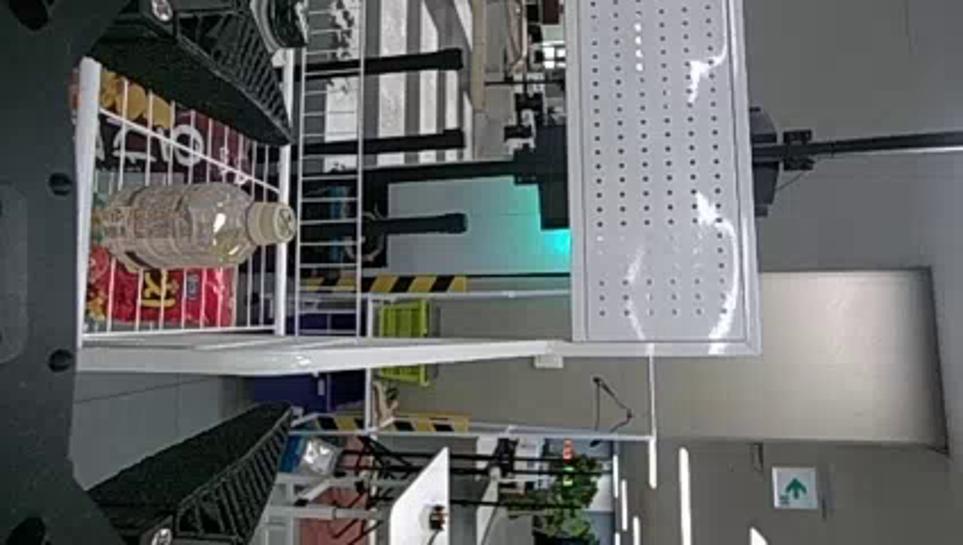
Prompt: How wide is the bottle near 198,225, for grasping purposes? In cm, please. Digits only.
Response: 5.9

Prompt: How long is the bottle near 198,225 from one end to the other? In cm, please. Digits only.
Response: 13.2

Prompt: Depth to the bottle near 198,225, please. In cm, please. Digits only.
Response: 34.0

